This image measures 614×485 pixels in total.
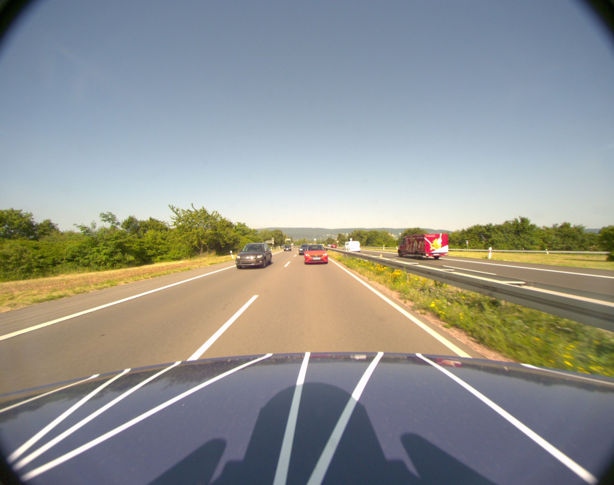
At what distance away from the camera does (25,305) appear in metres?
7.19

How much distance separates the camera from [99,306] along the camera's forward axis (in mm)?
6360

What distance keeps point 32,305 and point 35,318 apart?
183 centimetres

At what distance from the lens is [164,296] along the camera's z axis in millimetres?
7274

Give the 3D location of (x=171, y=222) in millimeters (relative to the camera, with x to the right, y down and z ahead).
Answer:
(-19087, -3127, 30159)

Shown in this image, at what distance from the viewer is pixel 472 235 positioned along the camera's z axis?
5824 centimetres

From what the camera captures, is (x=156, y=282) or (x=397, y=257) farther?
(x=397, y=257)

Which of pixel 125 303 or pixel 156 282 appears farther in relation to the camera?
pixel 156 282

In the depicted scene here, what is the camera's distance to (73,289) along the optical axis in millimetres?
9986

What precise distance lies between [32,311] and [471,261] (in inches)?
960

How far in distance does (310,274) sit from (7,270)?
1069 inches

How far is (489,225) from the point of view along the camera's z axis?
55090 mm

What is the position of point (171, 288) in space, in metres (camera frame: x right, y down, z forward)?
(-5.56, 1.76, 8.78)

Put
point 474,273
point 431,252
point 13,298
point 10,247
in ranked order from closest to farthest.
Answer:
point 13,298 → point 474,273 → point 431,252 → point 10,247

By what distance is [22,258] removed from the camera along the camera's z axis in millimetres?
19277

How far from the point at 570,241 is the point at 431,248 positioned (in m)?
56.5

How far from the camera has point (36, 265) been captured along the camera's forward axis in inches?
789

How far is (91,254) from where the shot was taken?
24.2 meters

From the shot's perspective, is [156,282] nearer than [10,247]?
Yes

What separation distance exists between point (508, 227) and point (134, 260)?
247 ft

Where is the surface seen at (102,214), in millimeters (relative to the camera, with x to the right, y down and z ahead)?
(-24224, -3528, 25422)

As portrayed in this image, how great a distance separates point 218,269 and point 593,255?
61887 mm

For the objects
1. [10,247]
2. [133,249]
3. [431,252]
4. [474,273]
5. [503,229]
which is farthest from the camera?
[503,229]
